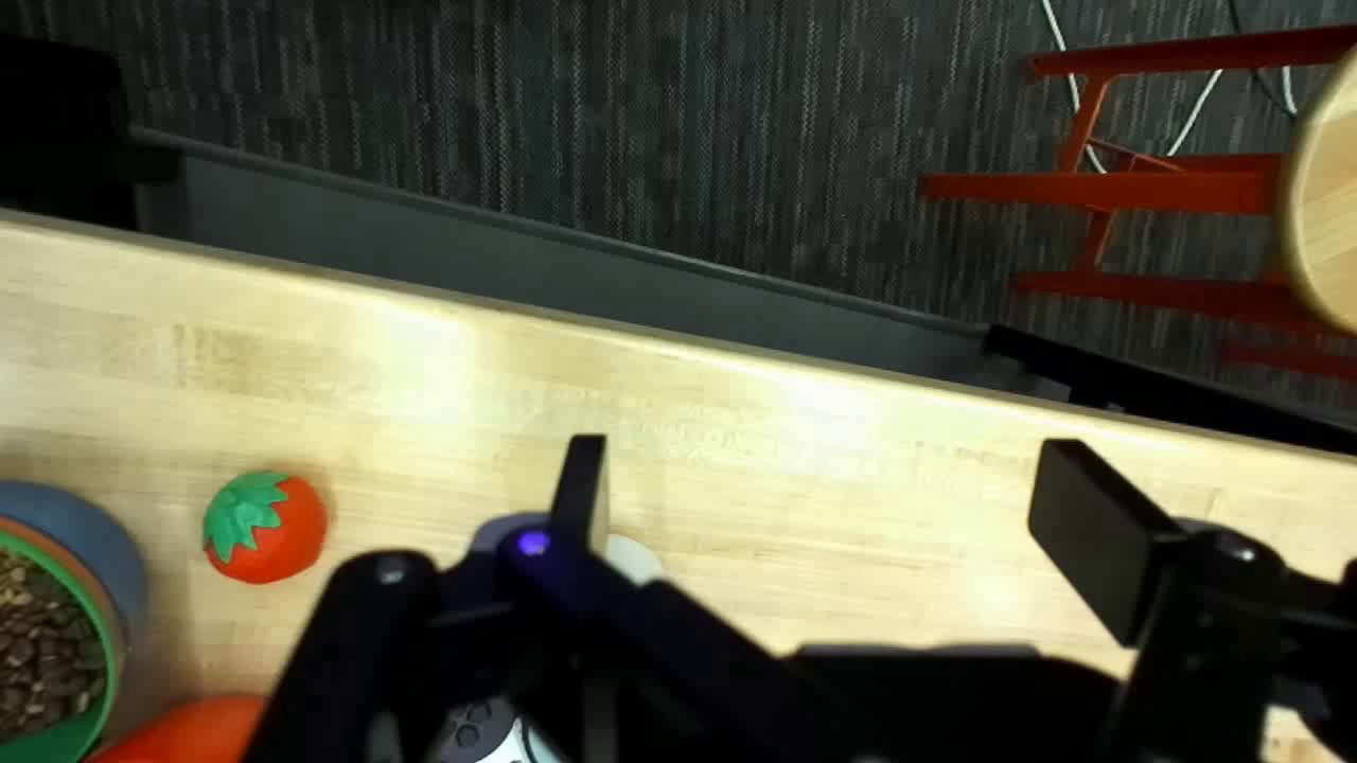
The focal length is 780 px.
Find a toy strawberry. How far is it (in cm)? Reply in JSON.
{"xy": [266, 528], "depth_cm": 32.2}
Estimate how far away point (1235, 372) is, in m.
1.59
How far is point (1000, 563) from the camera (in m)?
0.43
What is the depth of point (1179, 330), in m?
1.57
